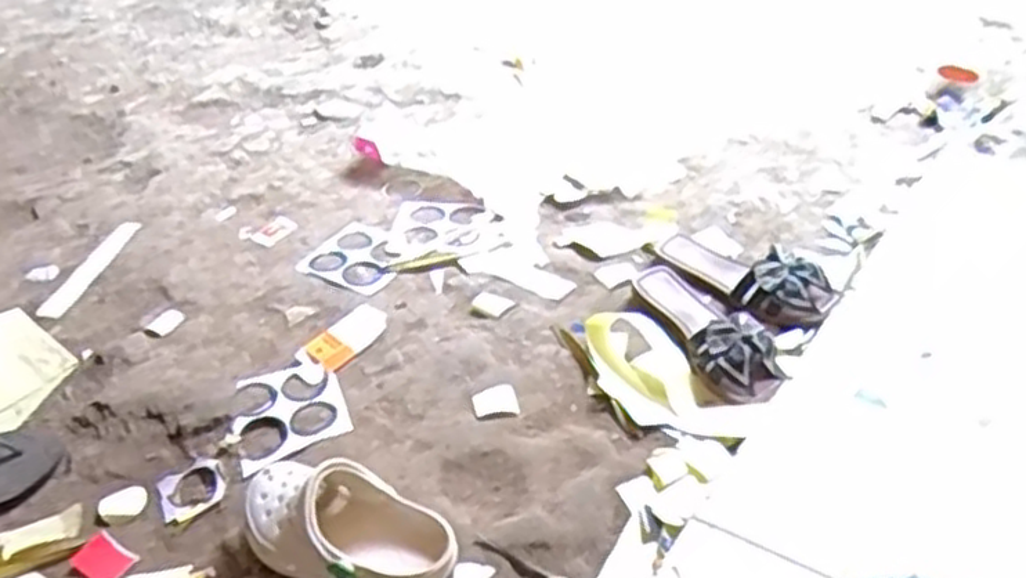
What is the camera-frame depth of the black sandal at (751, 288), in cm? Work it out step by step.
Opposite edges: (674, 234), (830, 313)
Real size across the view ≈ 22.8 cm
Size in the image = √((830 - 674)² + (313 - 234)²) = 175 px
Focal length ≈ 940 px
Depth = focal length · real size / size in the image = 940 · 22.8 / 175 = 122.5 cm
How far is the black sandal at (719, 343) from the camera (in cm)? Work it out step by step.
Opposite edges: (647, 269), (773, 396)
Real size across the view ≈ 21.9 cm
Size in the image = √((773 - 647)² + (396 - 269)²) = 179 px
Depth = focal length · real size / size in the image = 940 · 21.9 / 179 = 115.0 cm
